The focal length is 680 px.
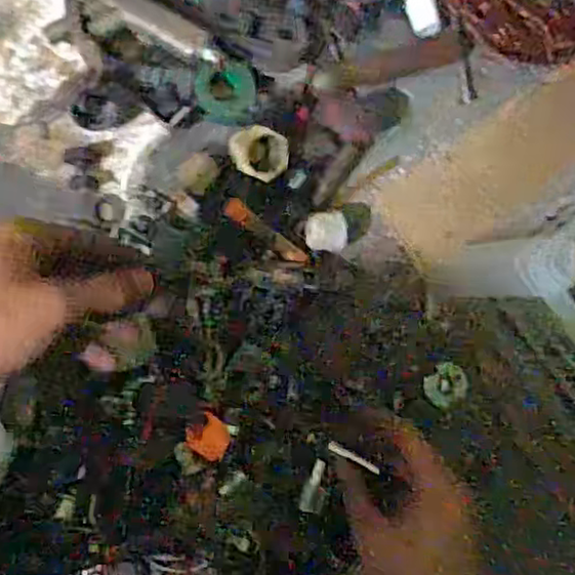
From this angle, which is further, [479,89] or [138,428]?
[479,89]

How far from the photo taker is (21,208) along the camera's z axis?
0.491 m

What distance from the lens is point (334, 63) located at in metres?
0.513

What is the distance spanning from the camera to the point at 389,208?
1.755ft

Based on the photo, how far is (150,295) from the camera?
481mm

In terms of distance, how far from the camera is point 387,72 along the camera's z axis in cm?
52.7

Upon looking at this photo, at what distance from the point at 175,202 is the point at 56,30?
0.144 meters

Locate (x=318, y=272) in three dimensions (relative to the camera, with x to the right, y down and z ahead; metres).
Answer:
(0.022, -0.011, 0.510)

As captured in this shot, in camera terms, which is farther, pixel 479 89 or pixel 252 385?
pixel 479 89

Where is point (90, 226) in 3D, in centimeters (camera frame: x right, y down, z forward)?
(-14.3, -4.4, 48.6)

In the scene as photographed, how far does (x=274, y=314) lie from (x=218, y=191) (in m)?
0.097

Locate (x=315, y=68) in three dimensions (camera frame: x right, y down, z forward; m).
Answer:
(0.019, -0.161, 0.509)

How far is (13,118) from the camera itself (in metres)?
0.489

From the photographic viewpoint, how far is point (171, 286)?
1.580ft

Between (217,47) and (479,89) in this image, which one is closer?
(217,47)

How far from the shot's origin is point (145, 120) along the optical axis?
493 millimetres

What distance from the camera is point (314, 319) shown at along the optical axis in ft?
1.663

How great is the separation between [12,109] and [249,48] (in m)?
0.177

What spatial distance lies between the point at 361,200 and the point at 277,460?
8.14 inches

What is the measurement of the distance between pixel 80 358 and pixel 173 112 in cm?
18.8

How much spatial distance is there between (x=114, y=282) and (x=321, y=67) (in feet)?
0.721
